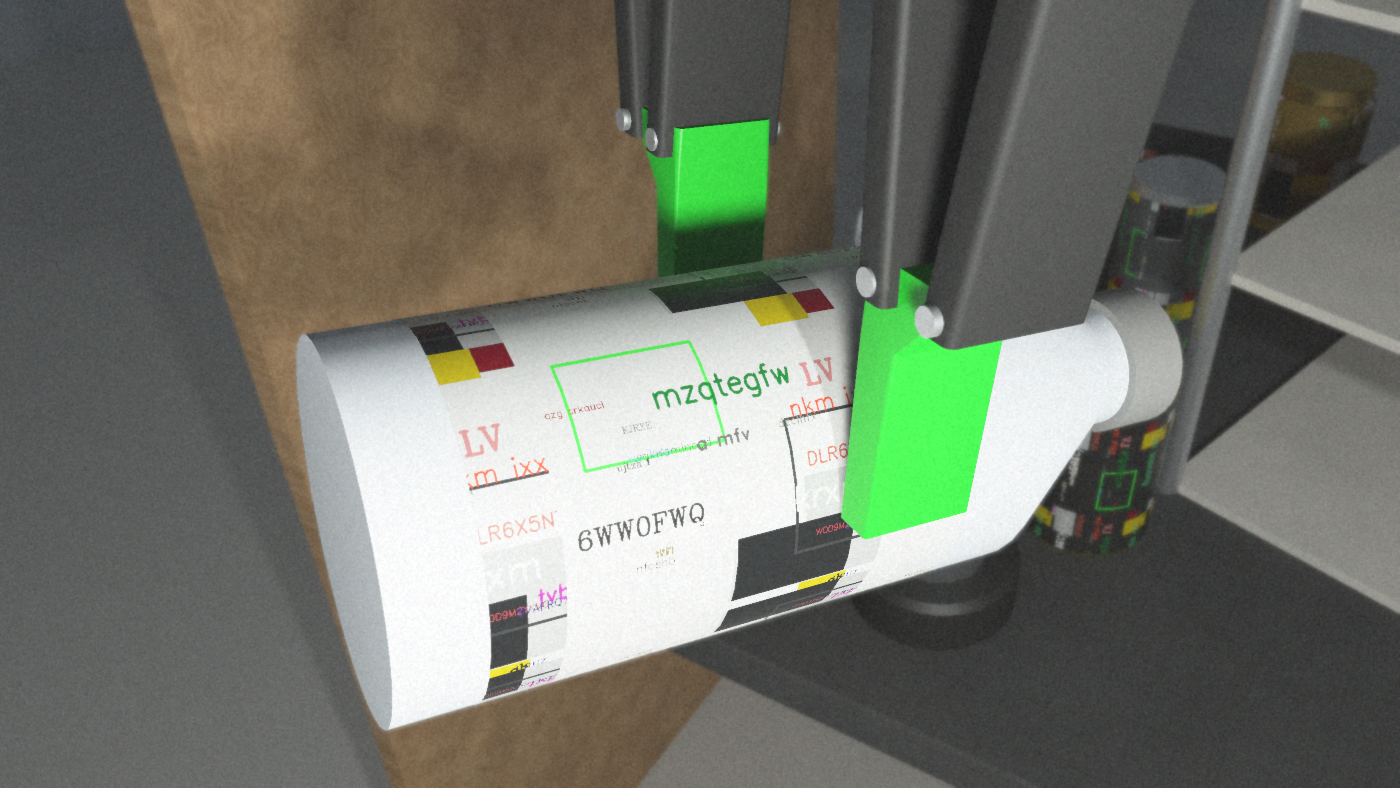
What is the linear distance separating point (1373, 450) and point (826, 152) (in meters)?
0.715

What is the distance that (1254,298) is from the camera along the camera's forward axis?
0.898 meters

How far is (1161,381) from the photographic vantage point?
25.8cm

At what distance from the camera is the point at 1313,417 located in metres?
0.779

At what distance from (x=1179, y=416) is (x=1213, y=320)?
0.223 feet

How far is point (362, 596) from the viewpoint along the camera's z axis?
7.59 inches

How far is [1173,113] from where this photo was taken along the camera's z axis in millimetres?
2740

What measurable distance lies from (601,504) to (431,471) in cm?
2.6

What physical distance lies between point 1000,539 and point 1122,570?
0.497 meters

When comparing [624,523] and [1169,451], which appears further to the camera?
[1169,451]

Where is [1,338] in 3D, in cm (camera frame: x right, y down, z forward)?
(-127.8, -10.2, 224.5)

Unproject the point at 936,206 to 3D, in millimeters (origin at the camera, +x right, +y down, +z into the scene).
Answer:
(34, -27, 175)

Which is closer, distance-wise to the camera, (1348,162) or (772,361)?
(772,361)

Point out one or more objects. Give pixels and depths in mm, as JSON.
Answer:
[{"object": "can", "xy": [1167, 234], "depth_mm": 791}]

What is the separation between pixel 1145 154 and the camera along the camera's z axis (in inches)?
41.94

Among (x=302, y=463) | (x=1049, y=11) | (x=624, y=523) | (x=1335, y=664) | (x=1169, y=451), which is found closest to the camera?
(x=1049, y=11)

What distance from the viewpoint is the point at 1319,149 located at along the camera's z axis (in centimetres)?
90.8

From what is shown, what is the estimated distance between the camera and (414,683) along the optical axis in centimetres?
18.3
